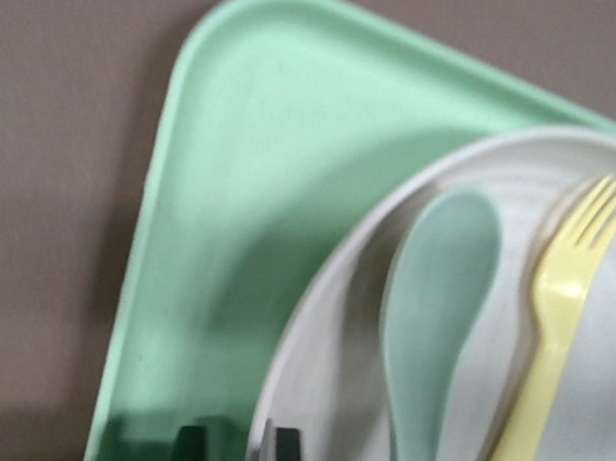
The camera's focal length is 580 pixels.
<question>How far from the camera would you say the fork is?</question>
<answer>19.5 centimetres.</answer>
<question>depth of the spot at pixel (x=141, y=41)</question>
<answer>15.0 centimetres.</answer>
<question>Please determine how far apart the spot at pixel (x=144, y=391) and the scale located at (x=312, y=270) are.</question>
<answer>Scale not visible.</answer>
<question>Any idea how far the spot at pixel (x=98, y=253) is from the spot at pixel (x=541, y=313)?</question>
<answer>14.0 centimetres.</answer>
